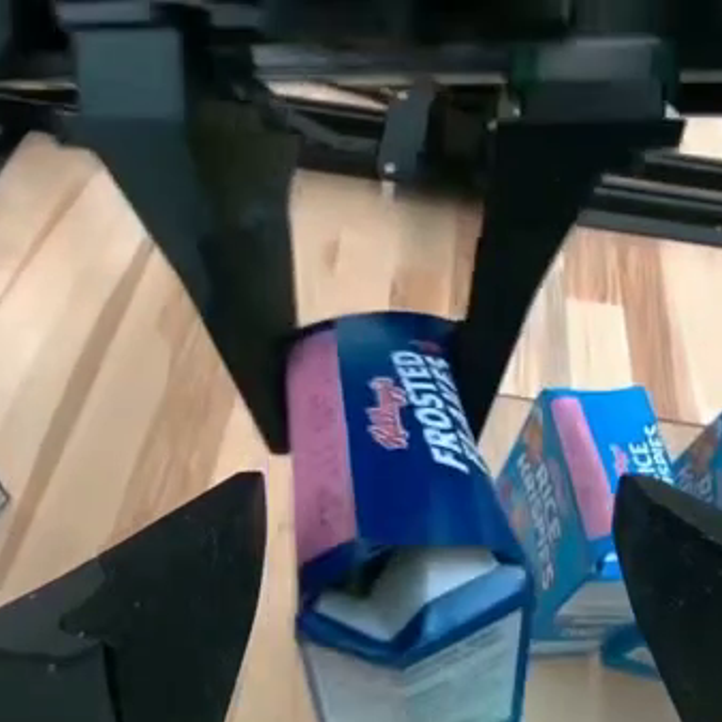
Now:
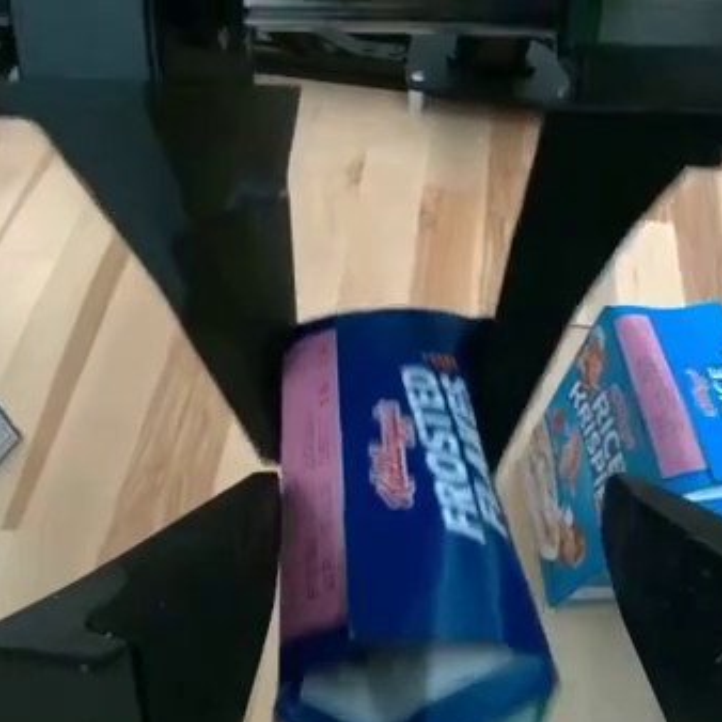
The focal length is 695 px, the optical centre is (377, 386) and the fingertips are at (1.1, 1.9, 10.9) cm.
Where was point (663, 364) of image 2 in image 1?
[590, 441]
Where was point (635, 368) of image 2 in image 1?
[567, 444]
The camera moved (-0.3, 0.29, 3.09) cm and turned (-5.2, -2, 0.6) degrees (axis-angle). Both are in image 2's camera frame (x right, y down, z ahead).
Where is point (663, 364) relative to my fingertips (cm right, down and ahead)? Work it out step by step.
Match in image 1: (590, 441)
Lens distortion: small
With the camera's turn undone = (590, 441) rotated by (5.2, 2, -0.6) degrees = (616, 376)
Shift in x = 616 - 663 = -47 px
Pixels from centre = 616 - 377 = 239 px
Depth = (focal length * move right - pixels from centre * move ahead) / shift = (695 * (-0.3) - 239 * 3.09) / (-47) = (-208.5 - 738.51) / (-47) = -947.01 / (-47) = 20.1 cm
Right of the camera = (x - centre x) * depth / focal length = (663 - 377) * 20.1 / 695 = 8.3 cm
Down from the camera = (y - centre y) * depth / focal length = (364 - 386) * 20.1 / 695 = -0.6 cm
From the fingertips = (right, down, depth) - fingertips = (8.3, -0.6, 20.1) - (1.1, 1.9, 10.9) = (7.2, -2.5, 9.2) cm
If I closed now, would that point be between the fingertips? no
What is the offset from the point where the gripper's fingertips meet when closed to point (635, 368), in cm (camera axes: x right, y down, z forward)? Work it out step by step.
Match in image 1: (567, 444)
Lens distortion: small
With the camera's turn undone = (567, 444) rotated by (5.2, 2, -0.6) degrees = (593, 379)
Shift in x = 593 - 635 = -42 px
Pixels from centre = 593 - 377 = 216 px
Depth = (focal length * move right - pixels from centre * move ahead) / shift = (695 * (-0.3) - 216 * 3.09) / (-42) = (-208.5 - 667.44) / (-42) = -875.94 / (-42) = 20.9 cm
Right of the camera = (x - centre x) * depth / focal length = (635 - 377) * 20.9 / 695 = 7.8 cm
Down from the camera = (y - centre y) * depth / focal length = (368 - 386) * 20.9 / 695 = -0.5 cm
From the fingertips = (right, down, depth) - fingertips = (7.8, -0.5, 20.9) - (1.1, 1.9, 10.9) = (6.7, -2.4, 10.0) cm
If I closed now, would that point be between the fingertips? no
